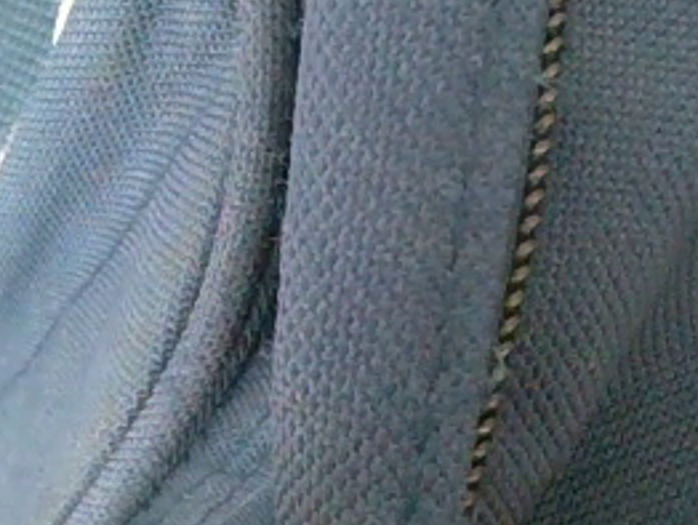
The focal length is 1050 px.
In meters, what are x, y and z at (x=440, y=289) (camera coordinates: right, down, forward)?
(0.006, 0.002, 0.069)

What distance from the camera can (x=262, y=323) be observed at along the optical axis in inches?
4.49

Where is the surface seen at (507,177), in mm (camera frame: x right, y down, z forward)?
(11, -6, 70)

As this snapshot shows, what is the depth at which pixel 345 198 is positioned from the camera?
70 mm

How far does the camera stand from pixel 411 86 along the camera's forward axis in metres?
0.070

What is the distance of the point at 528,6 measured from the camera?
70 mm

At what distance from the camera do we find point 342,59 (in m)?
0.071

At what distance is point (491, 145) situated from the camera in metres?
0.070

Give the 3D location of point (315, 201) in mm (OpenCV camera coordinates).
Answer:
(-2, -4, 71)

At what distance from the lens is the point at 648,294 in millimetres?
87

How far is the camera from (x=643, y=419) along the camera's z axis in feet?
0.320

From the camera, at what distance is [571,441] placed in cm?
8.6
